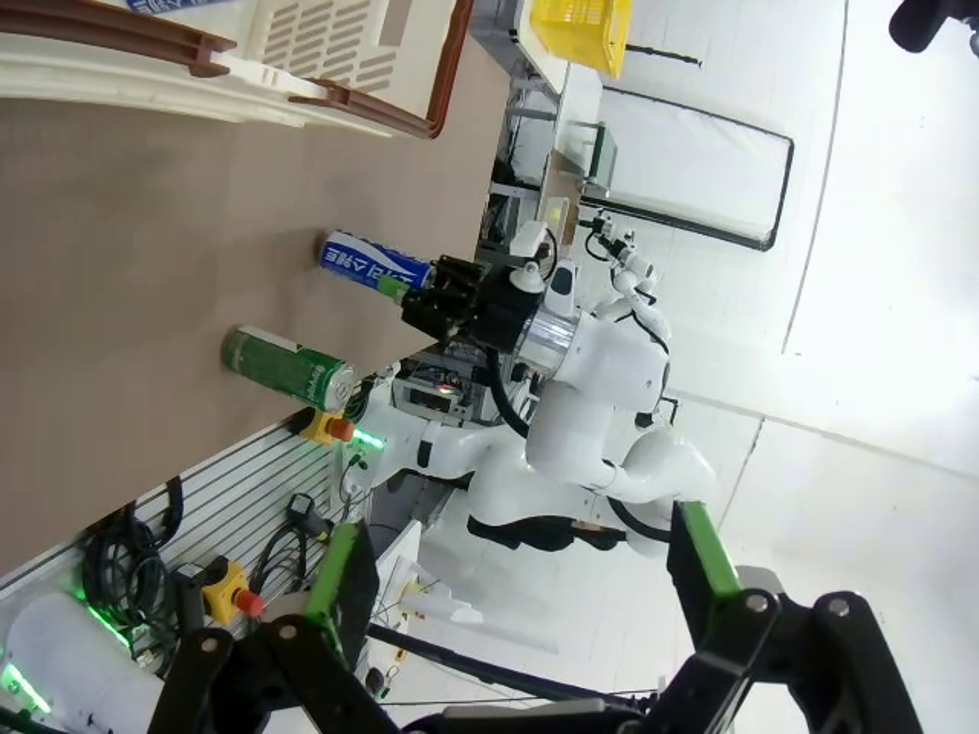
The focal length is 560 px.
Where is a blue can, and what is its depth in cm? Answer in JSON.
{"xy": [369, 263], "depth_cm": 62.9}
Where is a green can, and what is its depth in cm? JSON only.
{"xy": [300, 373], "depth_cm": 49.7}
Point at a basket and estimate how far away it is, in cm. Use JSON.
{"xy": [586, 31], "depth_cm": 111.7}
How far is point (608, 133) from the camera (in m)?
2.660
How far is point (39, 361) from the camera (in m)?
0.306
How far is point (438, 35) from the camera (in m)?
0.354
